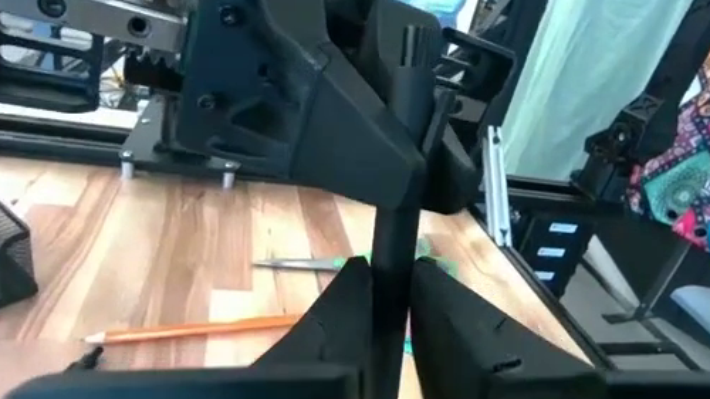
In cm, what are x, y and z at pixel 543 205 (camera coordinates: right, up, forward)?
(26.3, -0.8, 63.9)

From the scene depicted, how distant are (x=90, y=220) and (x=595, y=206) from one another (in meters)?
0.639

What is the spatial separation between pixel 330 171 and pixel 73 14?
7.9 centimetres

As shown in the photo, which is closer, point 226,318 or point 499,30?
point 226,318

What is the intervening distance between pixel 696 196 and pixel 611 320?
0.638m

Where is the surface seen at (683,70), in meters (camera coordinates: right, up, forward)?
(0.436, 0.171, 0.599)

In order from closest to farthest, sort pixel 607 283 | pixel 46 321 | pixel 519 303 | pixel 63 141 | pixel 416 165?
pixel 416 165
pixel 46 321
pixel 519 303
pixel 63 141
pixel 607 283

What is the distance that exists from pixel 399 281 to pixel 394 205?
17 mm

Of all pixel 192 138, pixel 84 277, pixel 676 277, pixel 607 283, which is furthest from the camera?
pixel 607 283

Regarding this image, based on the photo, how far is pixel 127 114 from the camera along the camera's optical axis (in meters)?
0.614

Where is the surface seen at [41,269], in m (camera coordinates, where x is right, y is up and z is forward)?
(-0.234, -0.052, 0.344)

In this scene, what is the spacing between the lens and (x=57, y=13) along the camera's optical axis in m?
0.120

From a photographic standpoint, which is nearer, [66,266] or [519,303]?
[66,266]

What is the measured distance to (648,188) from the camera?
203.1 cm

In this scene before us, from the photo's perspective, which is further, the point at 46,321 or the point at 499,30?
the point at 499,30

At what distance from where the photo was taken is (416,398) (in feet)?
1.021

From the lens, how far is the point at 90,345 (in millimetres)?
293

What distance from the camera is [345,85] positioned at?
4.49 inches

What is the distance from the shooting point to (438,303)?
8.5 cm

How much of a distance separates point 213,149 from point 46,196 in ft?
1.248

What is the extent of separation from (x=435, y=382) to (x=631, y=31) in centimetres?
279.6

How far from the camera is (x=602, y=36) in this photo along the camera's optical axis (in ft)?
7.969

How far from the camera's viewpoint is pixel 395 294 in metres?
0.101
